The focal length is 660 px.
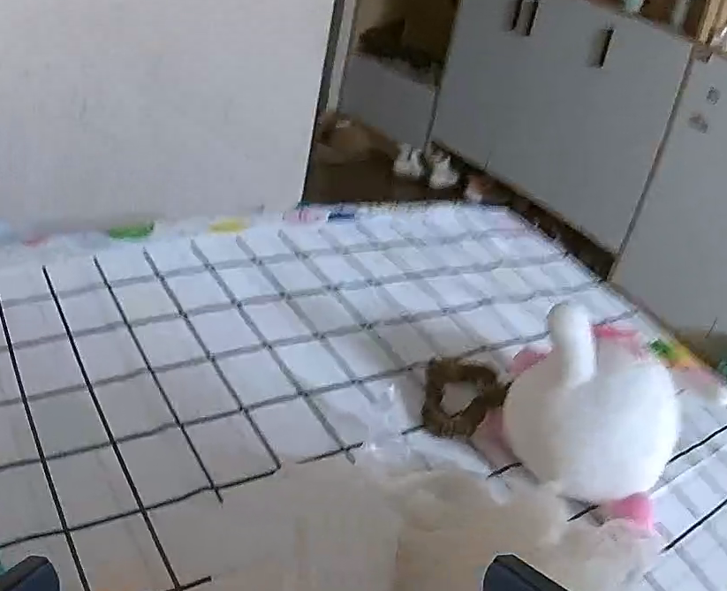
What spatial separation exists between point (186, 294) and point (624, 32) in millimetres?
2043

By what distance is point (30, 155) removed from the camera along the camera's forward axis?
1050 mm

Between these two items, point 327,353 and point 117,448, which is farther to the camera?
point 327,353

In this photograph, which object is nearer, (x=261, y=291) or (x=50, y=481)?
(x=50, y=481)

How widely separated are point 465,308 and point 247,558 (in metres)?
0.284

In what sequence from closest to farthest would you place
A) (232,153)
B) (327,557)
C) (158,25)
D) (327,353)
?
(327,557) → (327,353) → (158,25) → (232,153)

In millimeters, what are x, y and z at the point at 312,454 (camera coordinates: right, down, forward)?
(-27, 85, 346)

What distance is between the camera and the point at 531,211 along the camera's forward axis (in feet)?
8.335

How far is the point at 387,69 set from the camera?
2.898m

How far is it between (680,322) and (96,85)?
72.82 inches

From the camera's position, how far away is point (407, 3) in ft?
9.717

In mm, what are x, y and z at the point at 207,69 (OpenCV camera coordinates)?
(-282, -438, 1186)

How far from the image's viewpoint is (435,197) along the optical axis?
2.670 m

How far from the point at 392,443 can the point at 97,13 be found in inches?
38.01

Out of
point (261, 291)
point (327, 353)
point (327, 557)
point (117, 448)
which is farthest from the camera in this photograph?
point (261, 291)

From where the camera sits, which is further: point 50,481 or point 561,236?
point 561,236

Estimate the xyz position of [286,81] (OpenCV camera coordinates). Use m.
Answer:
(-0.146, -0.444, 1.311)

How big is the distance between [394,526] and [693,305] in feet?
6.655

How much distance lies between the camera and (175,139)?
4.010 ft

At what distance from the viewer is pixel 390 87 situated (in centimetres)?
290.6

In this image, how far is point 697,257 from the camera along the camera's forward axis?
1947 millimetres

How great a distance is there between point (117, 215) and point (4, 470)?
1018 mm

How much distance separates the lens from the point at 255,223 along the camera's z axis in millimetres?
549
